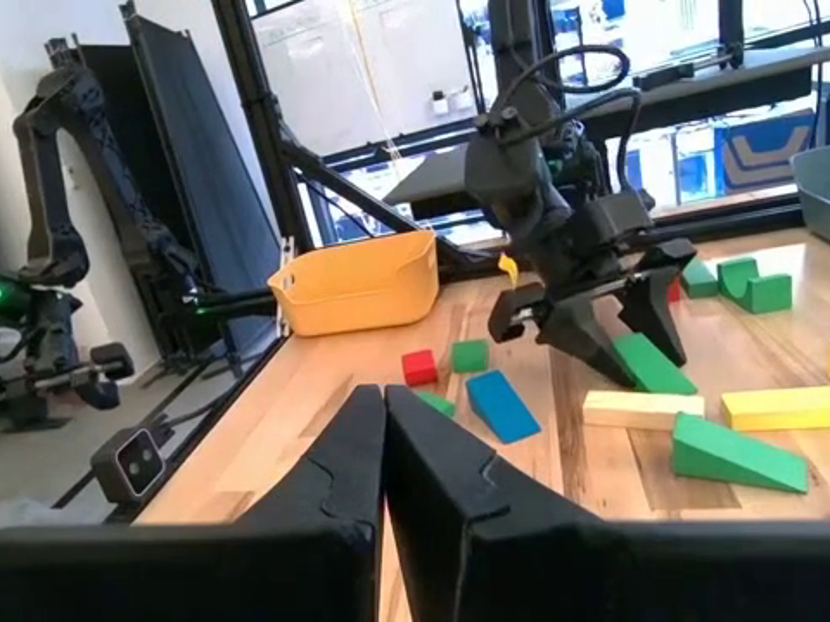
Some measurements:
Find how much the narrow yellow wooden bar block located at <618, 408> is above or below the end effector axis, per the wrist camera. down: 141 mm
Is the narrow yellow wooden bar block located at <618, 408> located at the right of the gripper, in this picture? yep
For the hand to aim right at the green block located at <721, 455>, up or down according to its camera? down
Does the green block located at <721, 455> appear on the left or right relative to the tool tip? right
How far must you still advance to be level with the green block located at <721, 455>? ~170 mm
How far should the end effector advance along its axis to be level with the narrow yellow wooden bar block located at <618, 408>? ~241 mm
